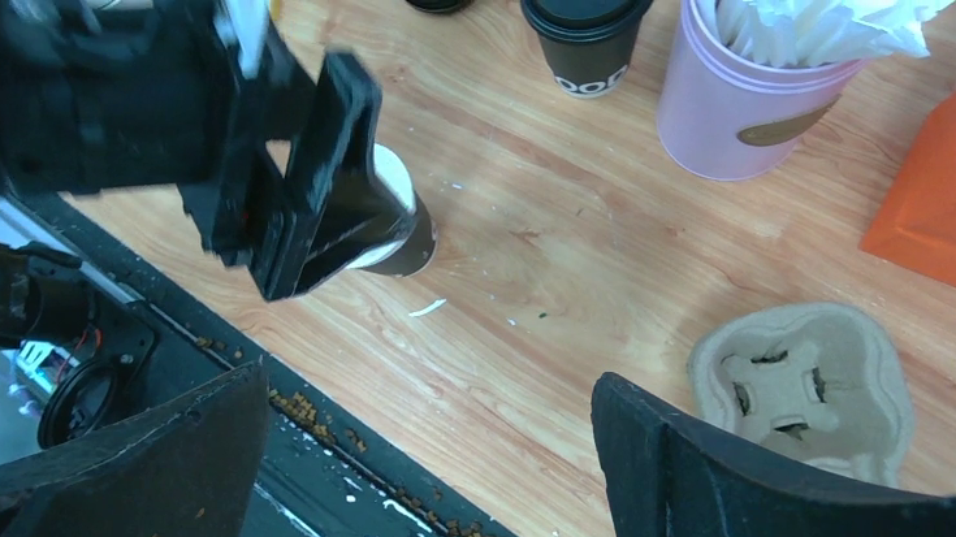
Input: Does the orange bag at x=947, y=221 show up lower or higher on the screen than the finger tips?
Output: Higher.
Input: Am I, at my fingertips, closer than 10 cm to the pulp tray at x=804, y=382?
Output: No.
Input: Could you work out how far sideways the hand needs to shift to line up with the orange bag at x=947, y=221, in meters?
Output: Right 0.282 m.
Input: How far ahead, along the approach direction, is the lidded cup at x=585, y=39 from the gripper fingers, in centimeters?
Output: 27.7 cm.
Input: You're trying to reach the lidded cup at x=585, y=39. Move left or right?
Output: Right.
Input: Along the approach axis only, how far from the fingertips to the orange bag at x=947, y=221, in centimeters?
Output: 15.4 cm.
